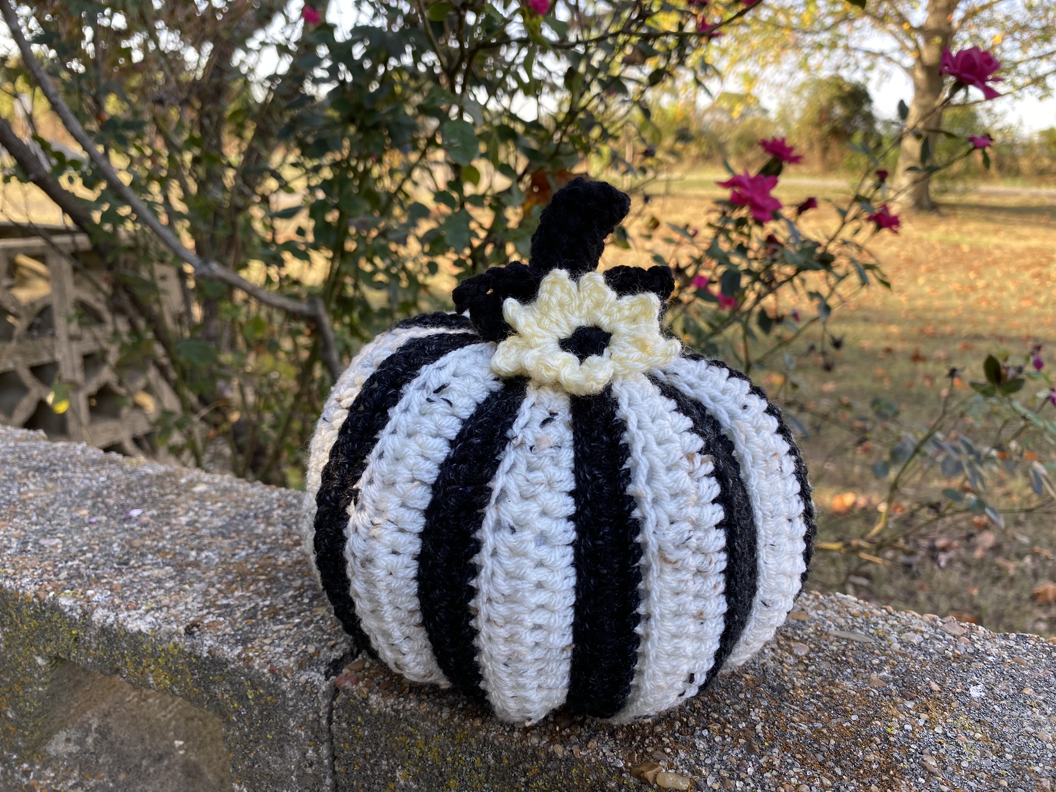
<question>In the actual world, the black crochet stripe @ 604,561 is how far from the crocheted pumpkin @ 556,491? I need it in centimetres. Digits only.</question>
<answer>2.9</answer>
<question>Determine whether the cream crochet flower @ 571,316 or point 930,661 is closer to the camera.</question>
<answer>cream crochet flower @ 571,316</answer>
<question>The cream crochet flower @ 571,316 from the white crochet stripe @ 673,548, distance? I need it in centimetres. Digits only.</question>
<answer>9.3</answer>
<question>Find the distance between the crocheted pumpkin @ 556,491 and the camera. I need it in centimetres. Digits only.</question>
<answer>36.8</answer>
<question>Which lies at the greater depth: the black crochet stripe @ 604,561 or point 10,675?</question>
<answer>point 10,675</answer>
